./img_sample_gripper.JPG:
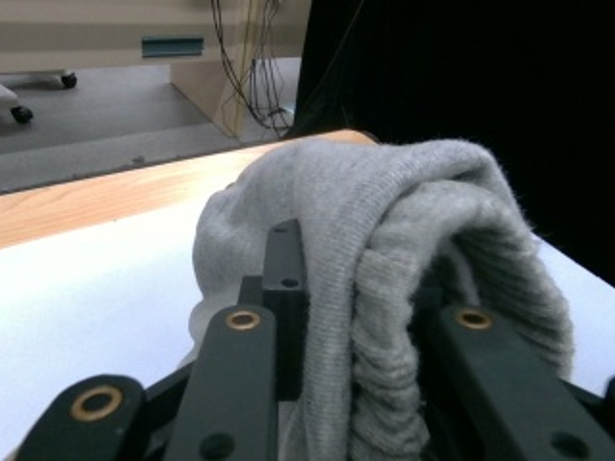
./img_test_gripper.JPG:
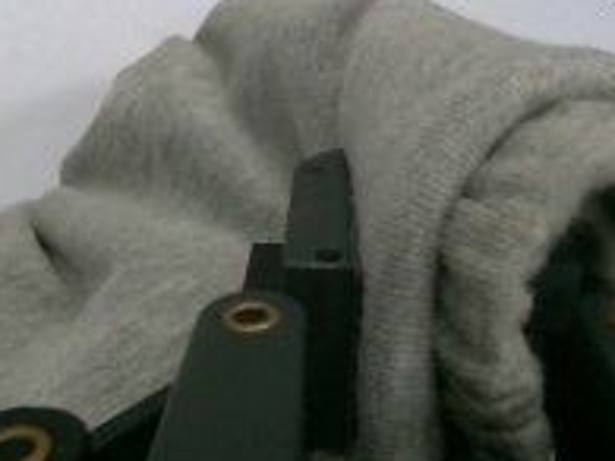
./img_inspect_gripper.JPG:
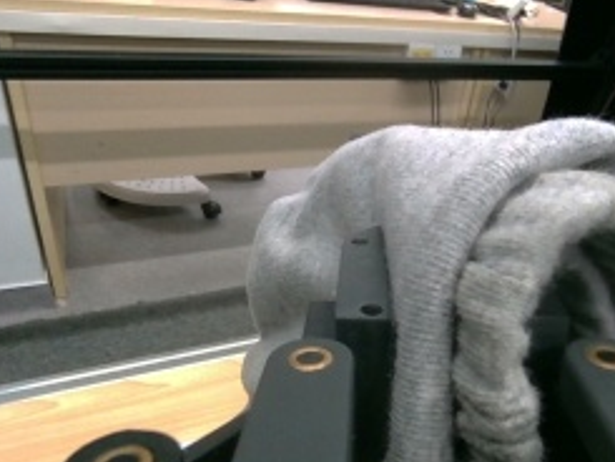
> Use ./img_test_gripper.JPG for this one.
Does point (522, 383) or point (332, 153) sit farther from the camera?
point (332, 153)
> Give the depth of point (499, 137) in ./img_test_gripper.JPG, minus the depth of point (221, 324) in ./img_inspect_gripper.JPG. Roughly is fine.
-5 feet
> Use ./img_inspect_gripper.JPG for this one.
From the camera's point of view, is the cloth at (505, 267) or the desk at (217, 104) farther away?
the desk
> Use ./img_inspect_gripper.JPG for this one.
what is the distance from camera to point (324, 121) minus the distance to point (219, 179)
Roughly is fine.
-2 feet
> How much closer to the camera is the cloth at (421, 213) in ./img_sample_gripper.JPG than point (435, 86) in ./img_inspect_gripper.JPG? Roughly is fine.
5 feet
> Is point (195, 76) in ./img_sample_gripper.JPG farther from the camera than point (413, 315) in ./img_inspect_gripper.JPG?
yes
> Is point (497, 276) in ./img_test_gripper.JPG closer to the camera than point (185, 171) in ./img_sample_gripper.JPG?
yes
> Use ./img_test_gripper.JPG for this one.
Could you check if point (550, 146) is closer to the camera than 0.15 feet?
no
